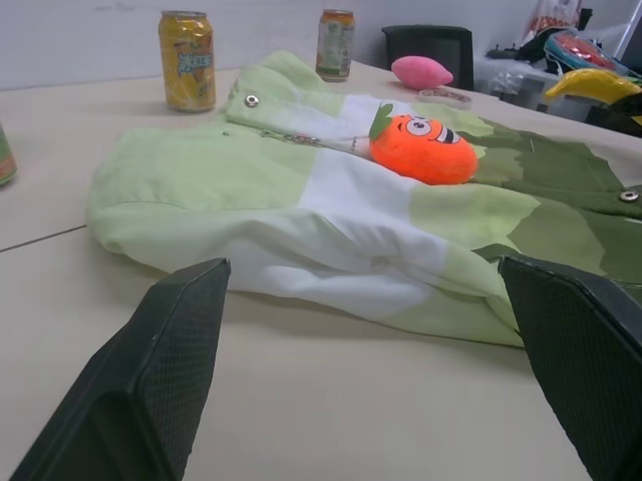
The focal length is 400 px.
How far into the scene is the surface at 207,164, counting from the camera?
27 cm

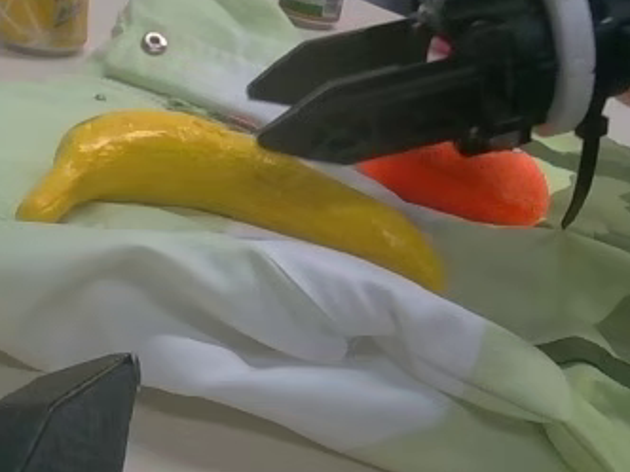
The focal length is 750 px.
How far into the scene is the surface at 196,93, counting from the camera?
40 cm

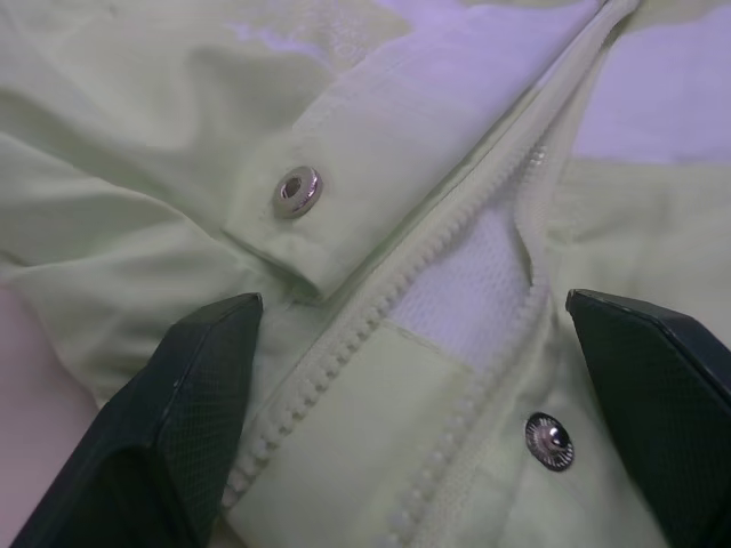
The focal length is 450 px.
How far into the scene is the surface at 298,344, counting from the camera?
10 cm

